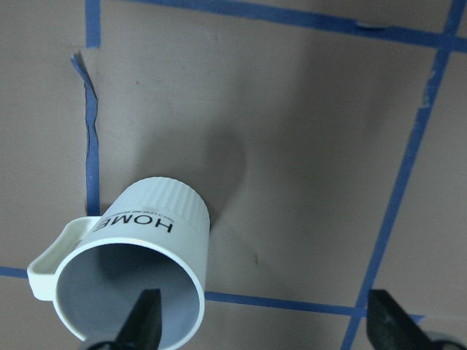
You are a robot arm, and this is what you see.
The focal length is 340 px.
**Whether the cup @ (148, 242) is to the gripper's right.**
No.

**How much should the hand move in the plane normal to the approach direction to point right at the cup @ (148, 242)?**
Left by 58 mm and up by 21 mm.

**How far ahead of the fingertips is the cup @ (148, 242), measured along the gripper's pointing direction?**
18 mm.

